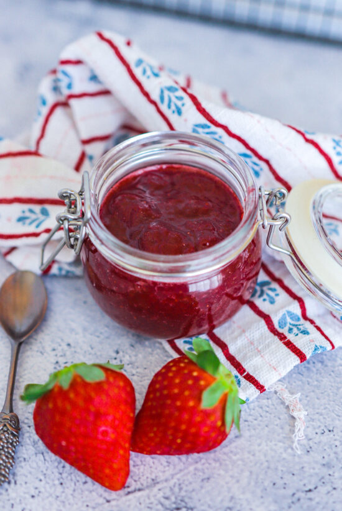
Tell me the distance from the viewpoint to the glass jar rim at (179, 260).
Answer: 14.4 in.
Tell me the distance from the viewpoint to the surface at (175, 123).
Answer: 18.5 in.
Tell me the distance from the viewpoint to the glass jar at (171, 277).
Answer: 14.7 in.
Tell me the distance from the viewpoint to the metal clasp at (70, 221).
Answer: 15.4 in.
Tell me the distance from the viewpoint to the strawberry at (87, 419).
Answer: 14.1 in.
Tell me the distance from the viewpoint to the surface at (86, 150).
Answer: 20.0 in.
